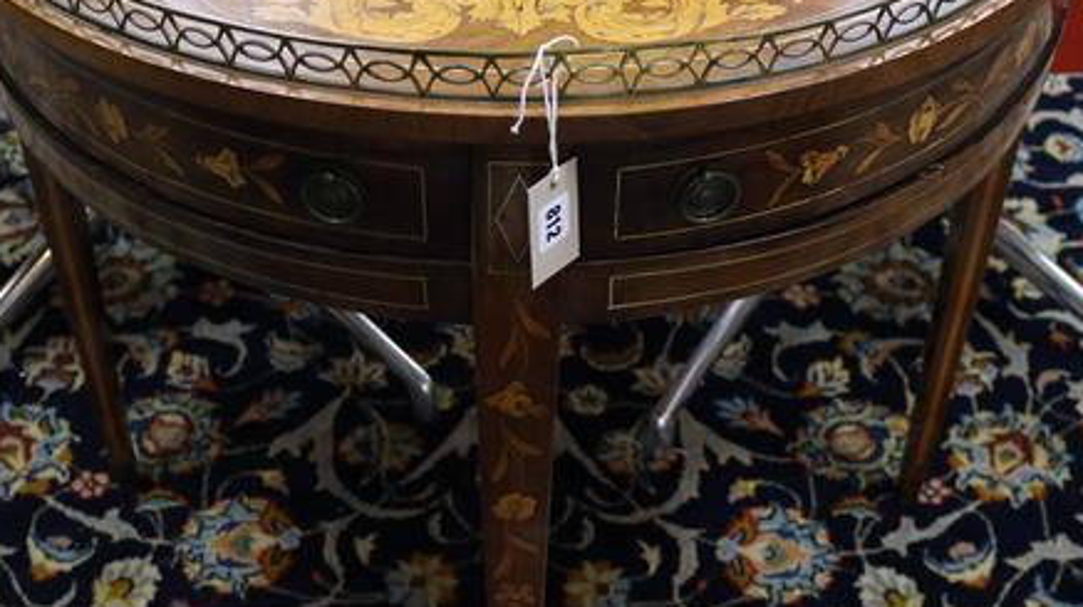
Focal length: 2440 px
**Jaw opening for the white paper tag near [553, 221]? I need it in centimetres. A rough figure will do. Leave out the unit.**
3

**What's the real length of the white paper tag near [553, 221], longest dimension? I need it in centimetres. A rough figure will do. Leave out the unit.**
8

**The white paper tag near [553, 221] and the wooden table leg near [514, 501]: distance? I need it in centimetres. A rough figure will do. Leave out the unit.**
24

